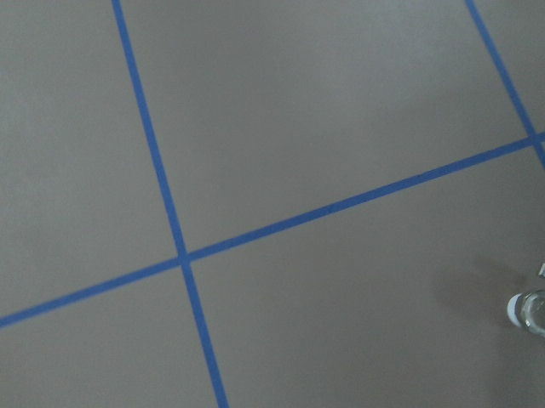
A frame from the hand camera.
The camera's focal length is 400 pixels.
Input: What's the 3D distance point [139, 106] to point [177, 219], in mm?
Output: 140 mm.
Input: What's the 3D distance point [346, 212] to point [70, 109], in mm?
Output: 334 mm.
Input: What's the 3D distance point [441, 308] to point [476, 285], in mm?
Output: 44 mm.
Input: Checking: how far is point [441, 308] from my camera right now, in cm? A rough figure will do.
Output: 40 cm.
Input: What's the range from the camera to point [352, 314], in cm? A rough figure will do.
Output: 41 cm.
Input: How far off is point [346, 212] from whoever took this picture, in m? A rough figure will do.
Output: 0.42 m.
